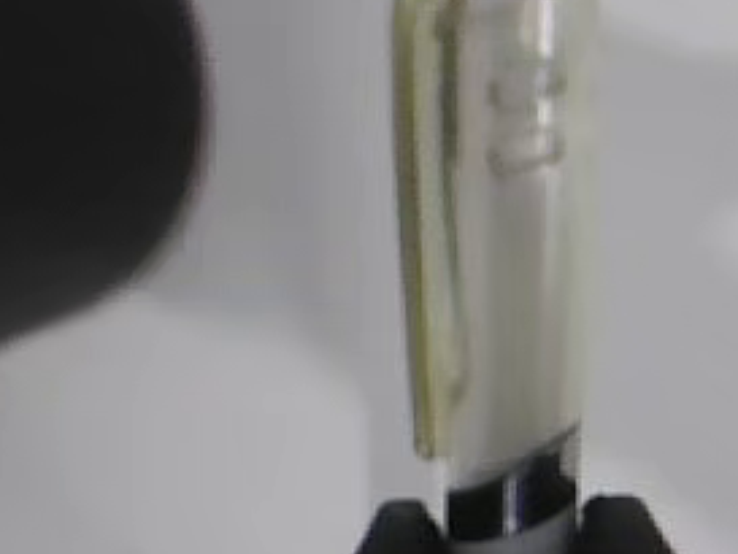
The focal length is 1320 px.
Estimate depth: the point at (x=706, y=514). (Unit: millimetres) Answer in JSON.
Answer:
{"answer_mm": 208}
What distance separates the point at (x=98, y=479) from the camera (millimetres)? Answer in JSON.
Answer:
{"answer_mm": 230}
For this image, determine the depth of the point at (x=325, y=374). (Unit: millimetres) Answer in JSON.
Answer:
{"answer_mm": 218}
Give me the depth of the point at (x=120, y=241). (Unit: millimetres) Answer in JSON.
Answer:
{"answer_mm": 199}
